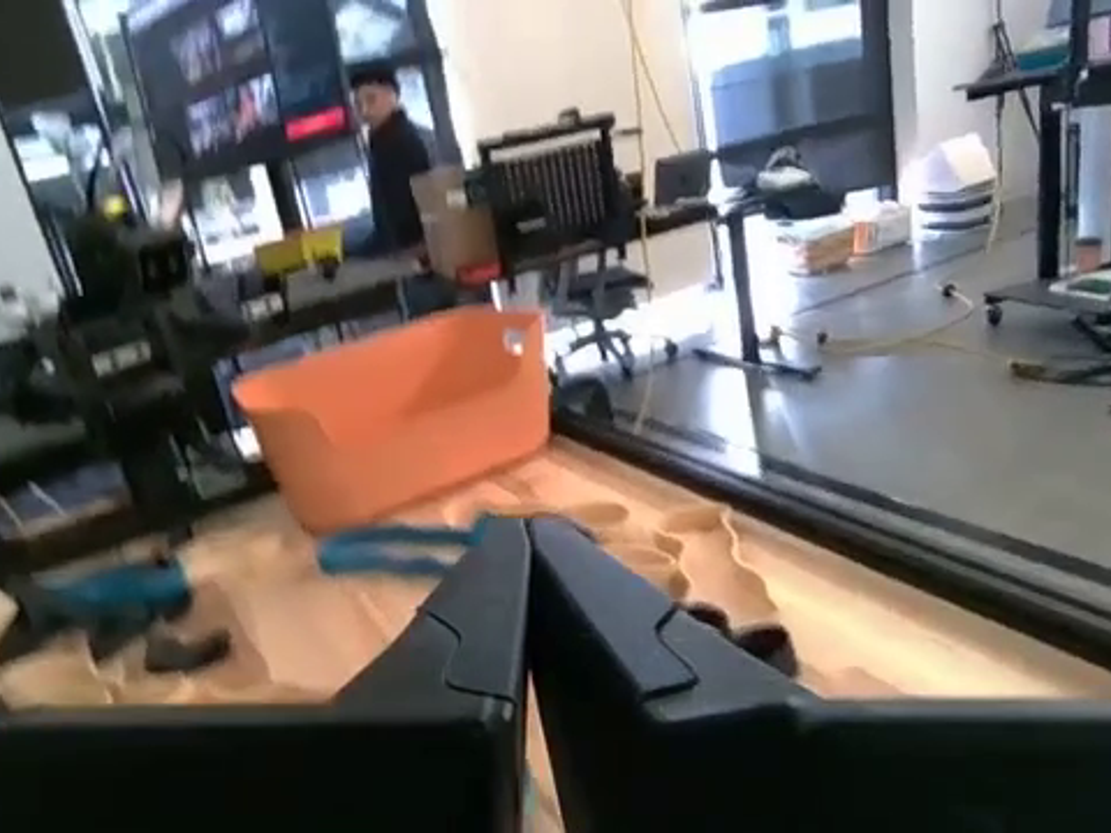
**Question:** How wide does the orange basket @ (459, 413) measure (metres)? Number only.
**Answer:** 0.249

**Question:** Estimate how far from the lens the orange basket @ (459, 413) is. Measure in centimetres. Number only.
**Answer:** 63.4

